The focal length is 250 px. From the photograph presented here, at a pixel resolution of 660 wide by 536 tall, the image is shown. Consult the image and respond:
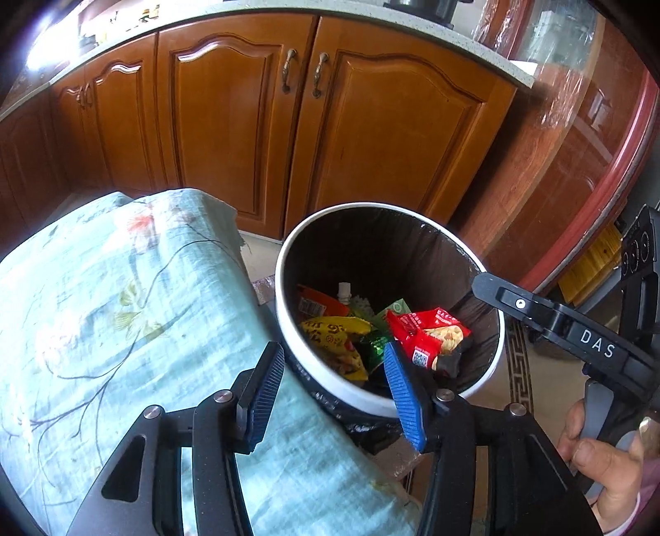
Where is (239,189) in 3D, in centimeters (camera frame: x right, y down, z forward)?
(-28.2, -27.9, 69.3)

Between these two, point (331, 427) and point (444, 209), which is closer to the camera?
point (331, 427)

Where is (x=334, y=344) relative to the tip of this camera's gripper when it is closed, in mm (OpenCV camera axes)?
(1, 13, 63)

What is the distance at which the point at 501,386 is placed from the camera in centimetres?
72.0

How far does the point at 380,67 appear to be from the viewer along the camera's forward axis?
38.6 centimetres

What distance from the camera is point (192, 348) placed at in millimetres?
148

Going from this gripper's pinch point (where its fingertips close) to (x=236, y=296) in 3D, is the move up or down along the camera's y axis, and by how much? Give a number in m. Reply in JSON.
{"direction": "up", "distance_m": 0.024}

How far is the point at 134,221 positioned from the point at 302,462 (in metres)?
0.271

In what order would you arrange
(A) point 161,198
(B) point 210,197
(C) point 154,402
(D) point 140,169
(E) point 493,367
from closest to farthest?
(C) point 154,402 → (E) point 493,367 → (A) point 161,198 → (B) point 210,197 → (D) point 140,169

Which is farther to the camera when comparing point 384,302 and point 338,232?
point 384,302

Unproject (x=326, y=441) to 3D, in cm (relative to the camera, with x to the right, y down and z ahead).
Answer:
(-0.5, 9.7, 13.4)

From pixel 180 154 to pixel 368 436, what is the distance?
2.768 ft

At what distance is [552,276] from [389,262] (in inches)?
11.42

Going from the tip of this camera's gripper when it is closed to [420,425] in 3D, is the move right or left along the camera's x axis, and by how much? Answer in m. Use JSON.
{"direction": "right", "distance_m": 0.026}

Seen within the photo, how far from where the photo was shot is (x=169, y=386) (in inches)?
5.09

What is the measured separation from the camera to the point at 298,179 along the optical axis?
645mm

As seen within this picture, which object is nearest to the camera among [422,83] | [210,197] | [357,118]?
[210,197]

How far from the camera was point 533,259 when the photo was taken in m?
0.357

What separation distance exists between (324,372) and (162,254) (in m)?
0.173

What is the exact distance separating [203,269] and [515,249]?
0.549 metres

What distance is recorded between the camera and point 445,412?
0.065 m

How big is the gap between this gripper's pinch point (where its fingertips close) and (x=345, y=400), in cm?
3.8

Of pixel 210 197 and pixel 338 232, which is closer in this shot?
pixel 338 232

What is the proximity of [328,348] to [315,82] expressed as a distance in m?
0.535

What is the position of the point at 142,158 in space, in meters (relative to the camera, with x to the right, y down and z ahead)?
(-0.669, -0.433, 0.620)

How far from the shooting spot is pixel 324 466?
0.122 m

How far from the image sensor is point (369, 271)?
31.1 cm
